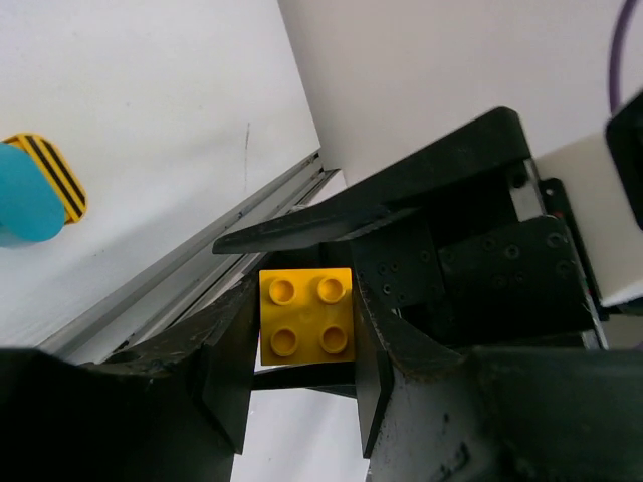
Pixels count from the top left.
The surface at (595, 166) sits 137 mm from the camera.
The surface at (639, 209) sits 126 mm from the camera.
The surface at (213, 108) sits 460 mm from the camera.
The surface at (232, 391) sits 101 mm from the camera.
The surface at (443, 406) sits 47 mm from the camera.
